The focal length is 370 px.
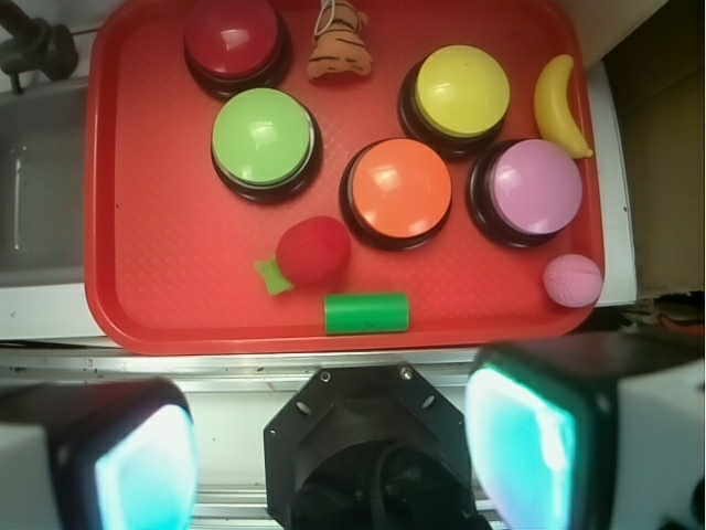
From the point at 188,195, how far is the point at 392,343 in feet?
0.65

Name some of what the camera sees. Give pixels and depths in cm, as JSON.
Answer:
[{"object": "toy", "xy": [314, 248], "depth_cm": 24.8}, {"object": "orange button", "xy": [397, 191], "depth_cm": 25.4}, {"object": "cylinder", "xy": [366, 313], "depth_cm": 26.5}]

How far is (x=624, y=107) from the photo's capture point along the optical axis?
30.7 centimetres

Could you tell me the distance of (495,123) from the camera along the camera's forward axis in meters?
0.26

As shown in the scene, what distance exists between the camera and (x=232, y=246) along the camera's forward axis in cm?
28.5

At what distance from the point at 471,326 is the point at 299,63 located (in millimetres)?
254

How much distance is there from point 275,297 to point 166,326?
0.290ft

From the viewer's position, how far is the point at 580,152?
283mm

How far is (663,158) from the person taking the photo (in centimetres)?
28.8

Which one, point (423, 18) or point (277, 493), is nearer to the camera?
point (277, 493)

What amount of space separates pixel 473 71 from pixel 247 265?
22.5 centimetres

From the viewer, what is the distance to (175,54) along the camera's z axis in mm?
291

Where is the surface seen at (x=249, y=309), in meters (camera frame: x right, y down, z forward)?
(-0.067, 0.031, 0.283)

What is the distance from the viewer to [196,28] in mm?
264

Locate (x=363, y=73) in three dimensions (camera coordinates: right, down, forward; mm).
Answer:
(23, -159, 288)

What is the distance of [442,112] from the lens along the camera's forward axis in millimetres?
261
